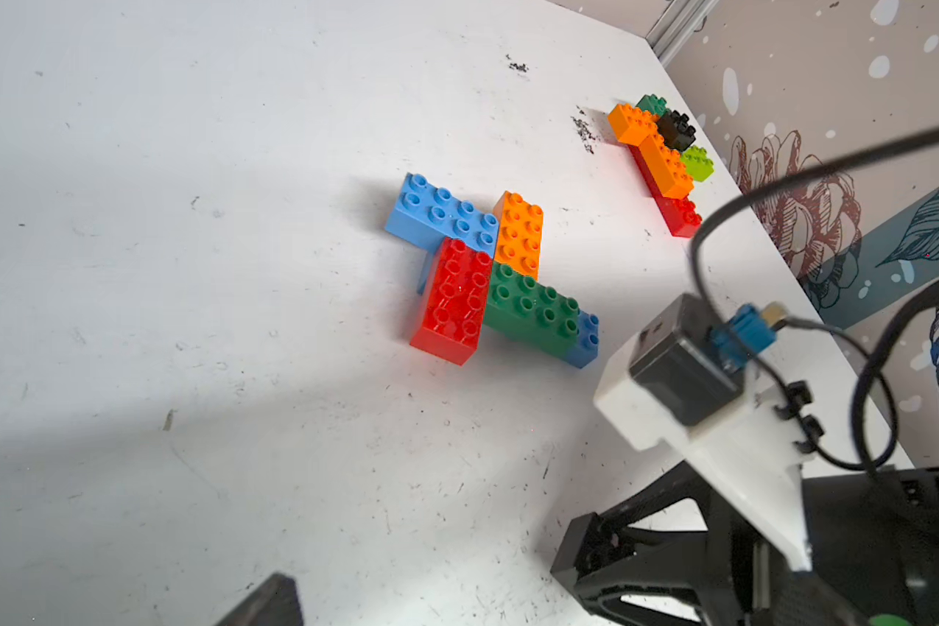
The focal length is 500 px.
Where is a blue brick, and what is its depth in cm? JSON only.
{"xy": [430, 218], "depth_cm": 28.8}
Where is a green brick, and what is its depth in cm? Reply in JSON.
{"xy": [533, 313], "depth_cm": 30.1}
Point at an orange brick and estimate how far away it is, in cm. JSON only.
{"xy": [523, 218], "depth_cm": 33.7}
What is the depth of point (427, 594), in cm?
22.9
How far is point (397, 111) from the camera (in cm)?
37.7
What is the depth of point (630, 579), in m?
0.21
